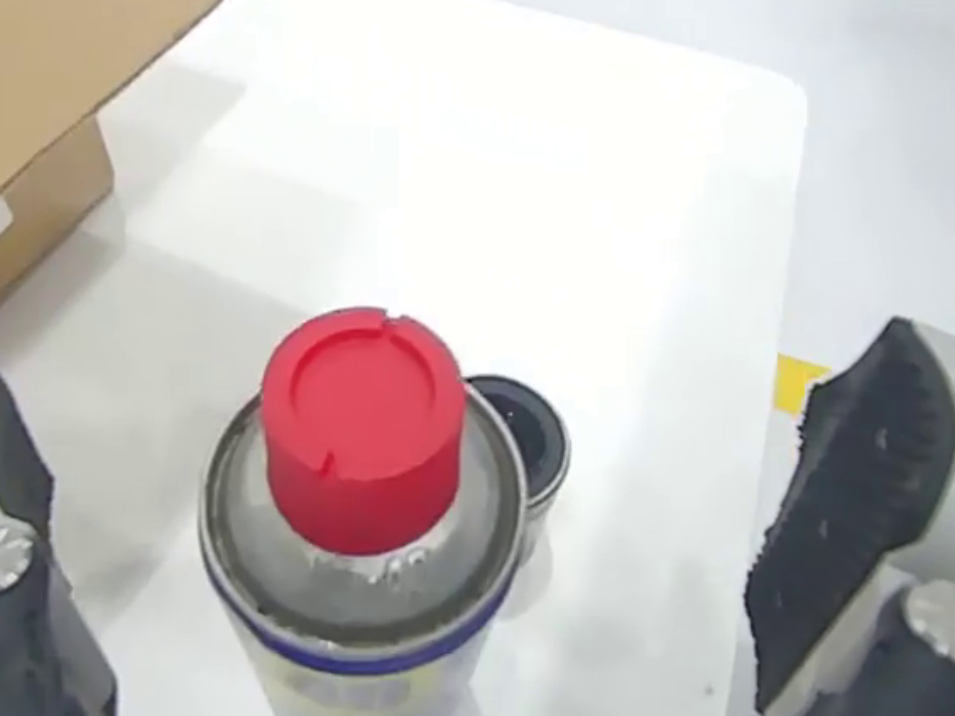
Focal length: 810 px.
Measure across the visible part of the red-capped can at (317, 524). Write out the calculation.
Actual span: about 5.8 cm
Opposite edges: (207, 477), (500, 602)
Apparent span = sqrt((500 - 207)^2 + (602 - 477)^2) = 319 px
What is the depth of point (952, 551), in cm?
7.6
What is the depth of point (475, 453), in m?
0.150
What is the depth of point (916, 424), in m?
0.083
